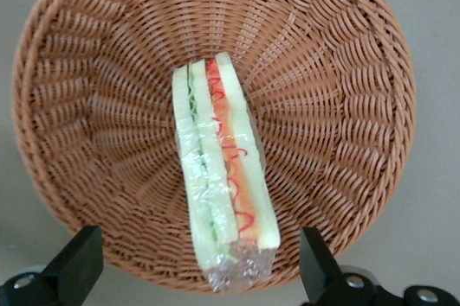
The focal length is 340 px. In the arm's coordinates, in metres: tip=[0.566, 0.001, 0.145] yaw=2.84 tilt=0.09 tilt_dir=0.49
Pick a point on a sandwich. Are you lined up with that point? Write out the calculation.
Sandwich: pixel (221, 171)
Going straight down, the gripper lands at: (210, 200)
Gap right in the picture ≈ 0.004 m
Gap up in the picture ≈ 0.013 m
Picture right, in the arm's axes = (cos(yaw), sin(yaw)) = (cos(2.84), sin(2.84)) = (-0.955, 0.297)
Picture up, in the arm's axes = (-sin(yaw), cos(yaw)) = (-0.297, -0.955)
Move = gap right * picture right + gap up * picture up = 0.004 * (-0.955, 0.297) + 0.013 * (-0.297, -0.955) = (-0.008, -0.011) m
Target = tip + move = (0.566, 0.001) + (-0.008, -0.011) = (0.558, -0.010) m
Length of the move = sqrt((-0.008)^2 + (-0.011)^2) = 0.014 m
Lined up (within 0.02 m)? 0.014 < 0.02, so yes
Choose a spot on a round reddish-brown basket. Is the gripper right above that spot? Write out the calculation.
Round reddish-brown basket: pixel (105, 85)
Going straight down, the gripper lands at: (210, 200)
Gap right in the picture ≈ -0.099 m
Gap up in the picture ≈ 0.057 m
Picture right, in the arm's axes = (cos(yaw), sin(yaw)) = (cos(2.84), sin(2.84)) = (-0.955, 0.297)
Picture up, in the arm's axes = (-sin(yaw), cos(yaw)) = (-0.297, -0.955)
Move = gap right * picture right + gap up * picture up = -0.099 * (-0.955, 0.297) + 0.057 * (-0.297, -0.955) = (0.078, -0.084) m
Target = tip + move = (0.566, 0.001) + (0.078, -0.084) = (0.644, -0.083) m
Length of the move = sqrt(0.078^2 + (-0.084)^2) = 0.115 m
Lined up (within 0.02 m)? 0.115 >= 0.02, so no
